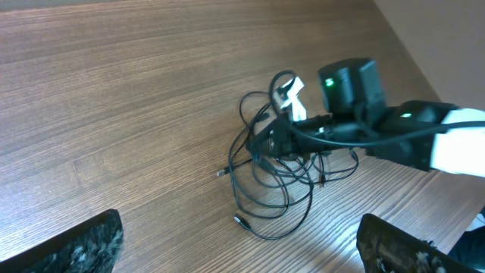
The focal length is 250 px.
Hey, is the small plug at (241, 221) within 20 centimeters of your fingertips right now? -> No.
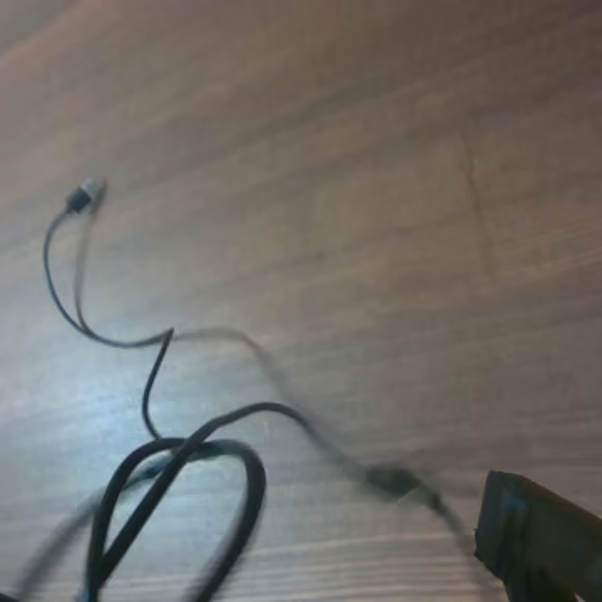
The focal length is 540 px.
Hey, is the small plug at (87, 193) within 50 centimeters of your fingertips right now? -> Yes.
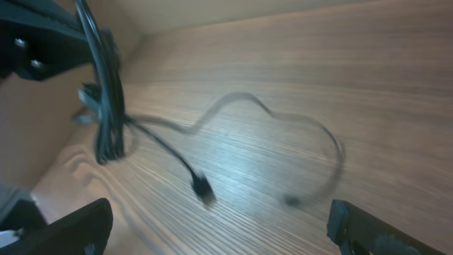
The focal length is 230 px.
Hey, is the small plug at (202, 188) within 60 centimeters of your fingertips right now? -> Yes.
